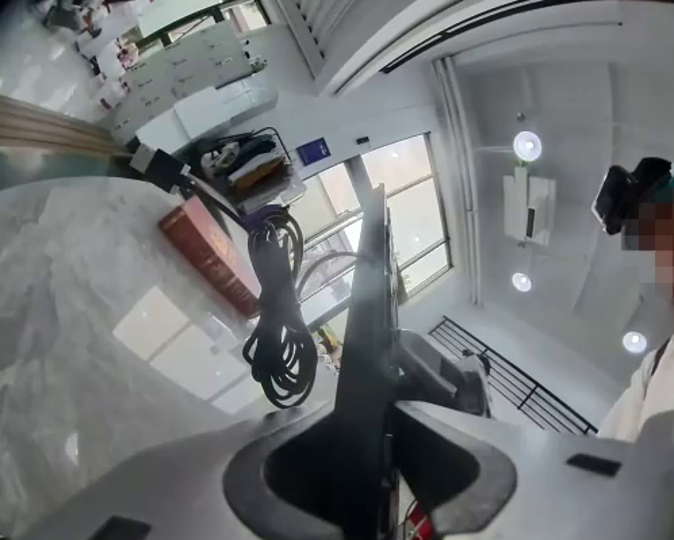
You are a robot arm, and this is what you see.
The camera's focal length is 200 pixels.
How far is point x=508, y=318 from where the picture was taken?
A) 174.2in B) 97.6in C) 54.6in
A
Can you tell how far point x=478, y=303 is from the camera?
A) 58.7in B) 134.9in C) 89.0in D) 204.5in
D
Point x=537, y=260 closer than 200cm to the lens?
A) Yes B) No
B
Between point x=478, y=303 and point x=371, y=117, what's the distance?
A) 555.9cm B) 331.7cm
A
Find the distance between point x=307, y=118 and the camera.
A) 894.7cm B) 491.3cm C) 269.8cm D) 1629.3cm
C
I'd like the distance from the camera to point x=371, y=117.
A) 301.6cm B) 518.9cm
A
